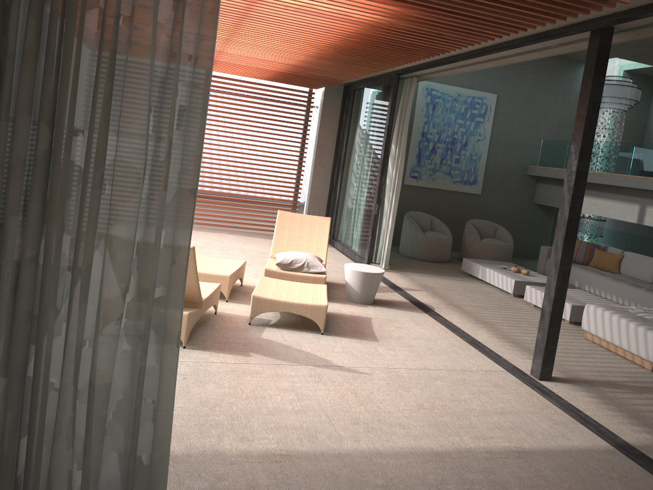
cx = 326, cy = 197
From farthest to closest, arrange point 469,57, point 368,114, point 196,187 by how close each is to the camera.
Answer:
point 368,114
point 469,57
point 196,187

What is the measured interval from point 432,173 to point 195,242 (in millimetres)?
4976

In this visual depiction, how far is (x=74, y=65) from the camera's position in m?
1.71

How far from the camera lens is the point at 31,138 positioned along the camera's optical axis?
176cm

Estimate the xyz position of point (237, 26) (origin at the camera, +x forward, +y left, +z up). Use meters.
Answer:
(5.68, 0.90, 1.72)

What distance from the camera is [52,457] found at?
1.86 m

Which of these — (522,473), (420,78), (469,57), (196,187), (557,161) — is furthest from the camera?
(557,161)

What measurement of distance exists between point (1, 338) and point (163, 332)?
1.62ft

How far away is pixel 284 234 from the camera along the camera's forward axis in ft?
23.4

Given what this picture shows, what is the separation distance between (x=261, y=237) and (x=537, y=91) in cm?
648

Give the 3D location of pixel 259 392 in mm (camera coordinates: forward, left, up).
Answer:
(3783, 452, -1304)

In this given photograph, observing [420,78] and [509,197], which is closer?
[420,78]

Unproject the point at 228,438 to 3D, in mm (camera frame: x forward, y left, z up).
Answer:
(3148, 547, -1342)

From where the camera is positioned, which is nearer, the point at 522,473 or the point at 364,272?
the point at 522,473

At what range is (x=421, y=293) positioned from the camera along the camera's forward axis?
7308 mm

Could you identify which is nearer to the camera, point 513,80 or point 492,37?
point 492,37

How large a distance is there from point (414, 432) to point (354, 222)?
575 cm

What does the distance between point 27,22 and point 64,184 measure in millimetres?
495

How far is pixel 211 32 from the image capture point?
183cm

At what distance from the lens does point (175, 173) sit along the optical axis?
1964 millimetres

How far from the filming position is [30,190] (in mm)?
1747

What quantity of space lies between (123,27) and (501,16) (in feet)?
9.70

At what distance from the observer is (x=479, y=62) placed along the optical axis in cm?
666
